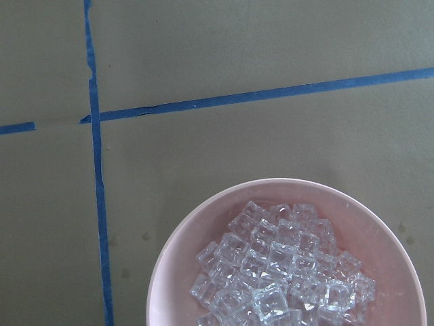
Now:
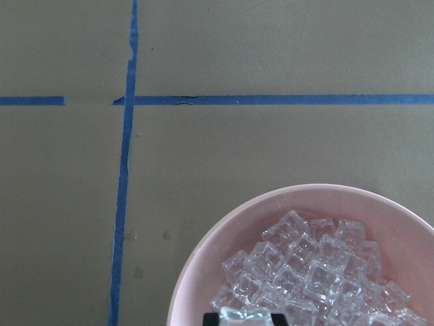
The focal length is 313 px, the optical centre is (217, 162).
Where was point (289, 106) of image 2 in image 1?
[242, 104]
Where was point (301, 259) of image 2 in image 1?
[263, 242]
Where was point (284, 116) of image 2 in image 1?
[239, 114]
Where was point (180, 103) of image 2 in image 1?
[142, 114]
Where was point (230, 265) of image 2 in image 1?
[204, 256]
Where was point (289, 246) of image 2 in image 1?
[252, 232]
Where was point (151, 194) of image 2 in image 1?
[127, 201]
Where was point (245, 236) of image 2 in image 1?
[212, 230]
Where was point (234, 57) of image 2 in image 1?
[187, 64]
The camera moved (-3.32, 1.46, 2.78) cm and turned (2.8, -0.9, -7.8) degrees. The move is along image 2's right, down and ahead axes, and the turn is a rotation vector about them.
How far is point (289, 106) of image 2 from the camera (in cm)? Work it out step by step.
Match in image 1: (242, 104)
Lens distortion: small
Without the rotation = (242, 104) rotated by (-2.8, 0.9, 7.8) degrees = (253, 124)
Parallax in x = 253 - 289 = -36 px
Pixels from centre = 253 - 217 = 36 px
Depth = (focal length * move right - pixels from centre * move ahead) / parallax = (313 * (-3.32) - 36 * 2.78) / (-36) = (-1039.16 - 100.08) / (-36) = -1139.24 / (-36) = 31.6 cm
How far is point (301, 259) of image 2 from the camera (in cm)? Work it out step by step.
Match in image 1: (263, 242)
Lens distortion: small
Without the rotation = (263, 242) rotated by (-2.8, 0.9, 7.8) degrees = (256, 265)
Parallax in x = 256 - 301 = -45 px
Pixels from centre = 256 - 217 = 39 px
Depth = (focal length * move right - pixels from centre * move ahead) / parallax = (313 * (-3.32) - 39 * 2.78) / (-45) = (-1039.16 - 108.42) / (-45) = -1147.58 / (-45) = 25.5 cm
